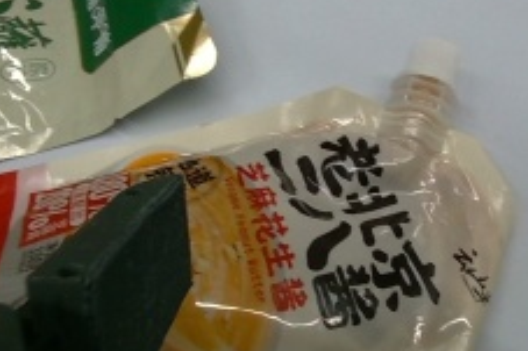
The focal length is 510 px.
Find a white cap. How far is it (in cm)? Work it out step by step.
Position in the image: (431, 61)
Edge pixels: (412, 53), (457, 65)
Size in pixels = √((457 - 412)² + (65 - 53)²) = 47 px
Real size ≈ 1.7 cm
Distance = focal length × real size / size in pixels = 510 × 1.7 / 47 = 18.4 cm
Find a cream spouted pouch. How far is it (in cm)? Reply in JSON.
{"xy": [24, 29], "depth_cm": 18.5}
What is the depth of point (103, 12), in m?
0.188
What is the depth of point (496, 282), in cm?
14.5
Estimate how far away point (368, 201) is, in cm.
14.8
